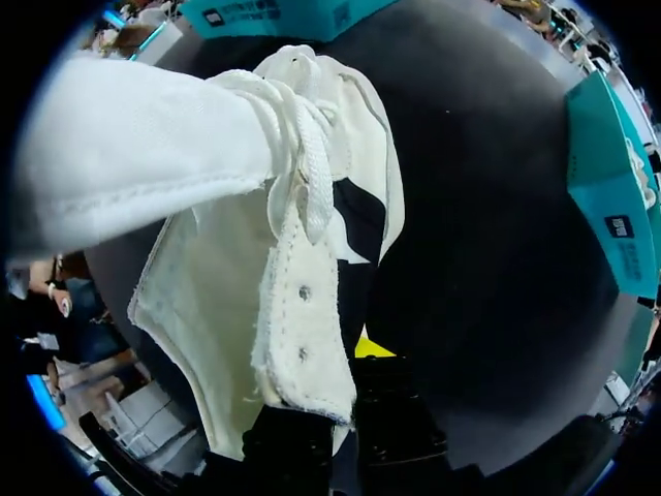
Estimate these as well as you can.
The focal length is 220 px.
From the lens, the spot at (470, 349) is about 20.2 cm away.
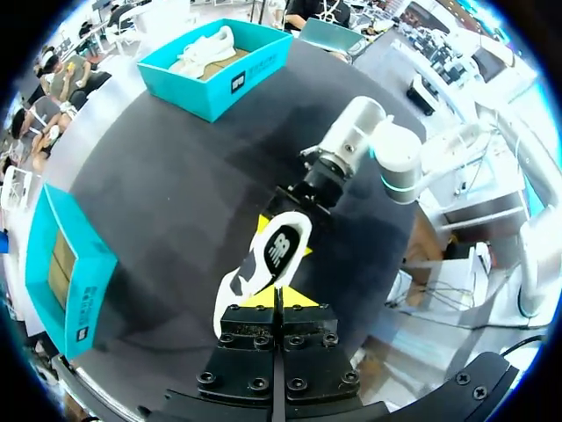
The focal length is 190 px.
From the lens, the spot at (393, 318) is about 61.8 cm away.
